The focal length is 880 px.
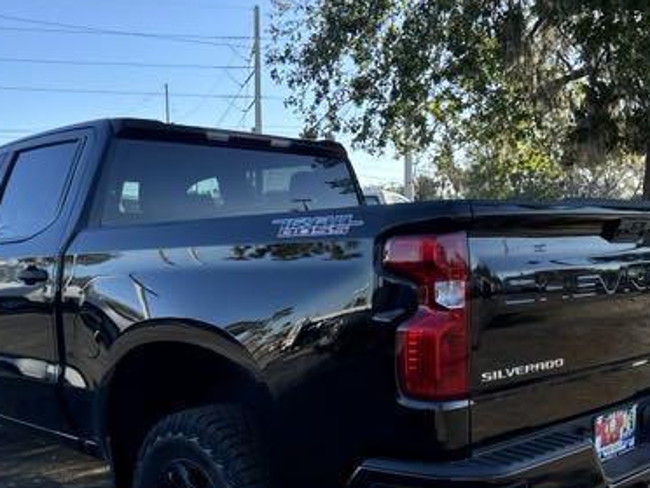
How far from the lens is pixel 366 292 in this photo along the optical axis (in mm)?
2588

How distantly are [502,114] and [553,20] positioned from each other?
156cm

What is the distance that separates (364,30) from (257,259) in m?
6.36

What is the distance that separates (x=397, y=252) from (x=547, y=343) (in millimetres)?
639

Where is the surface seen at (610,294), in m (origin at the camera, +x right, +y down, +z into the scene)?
(1.00, 0.18, 3.06)

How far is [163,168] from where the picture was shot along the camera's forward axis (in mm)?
4176

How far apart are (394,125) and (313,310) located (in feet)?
22.5

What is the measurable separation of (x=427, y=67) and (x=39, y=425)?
530 centimetres

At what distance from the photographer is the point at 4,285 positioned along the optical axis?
422 centimetres

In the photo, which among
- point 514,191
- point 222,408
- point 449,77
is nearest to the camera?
point 222,408

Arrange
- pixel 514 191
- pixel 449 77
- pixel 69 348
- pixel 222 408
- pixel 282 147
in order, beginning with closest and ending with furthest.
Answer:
1. pixel 222 408
2. pixel 69 348
3. pixel 282 147
4. pixel 449 77
5. pixel 514 191

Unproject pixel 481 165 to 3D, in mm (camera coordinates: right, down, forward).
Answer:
(2374, -1188, 13448)

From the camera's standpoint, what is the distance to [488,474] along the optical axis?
8.01ft

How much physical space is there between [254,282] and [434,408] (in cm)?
78

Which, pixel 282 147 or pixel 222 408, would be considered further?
pixel 282 147

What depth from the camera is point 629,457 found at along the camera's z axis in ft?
10.4

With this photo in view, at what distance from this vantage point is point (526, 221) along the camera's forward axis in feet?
9.00

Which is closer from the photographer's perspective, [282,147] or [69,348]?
[69,348]

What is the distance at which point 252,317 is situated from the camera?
289 cm

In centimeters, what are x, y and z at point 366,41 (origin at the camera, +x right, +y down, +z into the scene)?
(42, -204, 902)

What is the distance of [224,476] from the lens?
2906 millimetres

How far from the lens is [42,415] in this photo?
4.08 metres

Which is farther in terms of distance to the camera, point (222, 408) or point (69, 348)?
point (69, 348)
